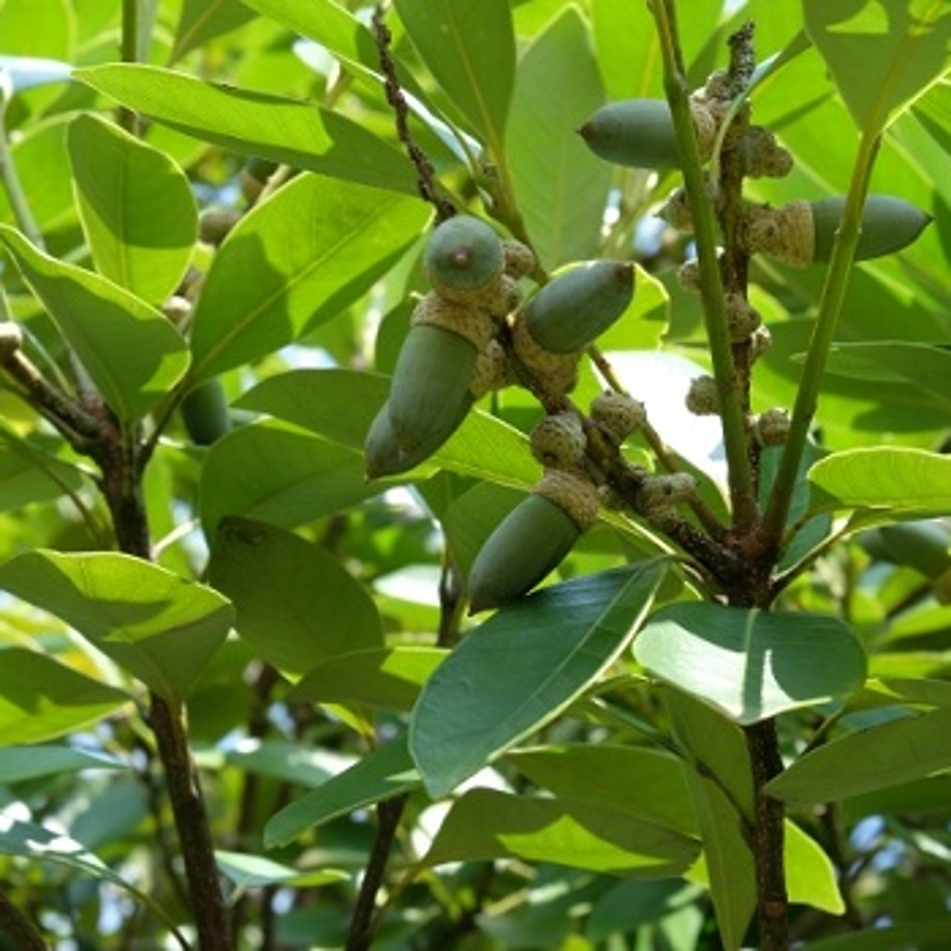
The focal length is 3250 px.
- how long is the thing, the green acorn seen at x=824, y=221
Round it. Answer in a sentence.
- It comes to about 1 inch.
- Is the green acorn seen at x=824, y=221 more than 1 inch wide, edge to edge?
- No
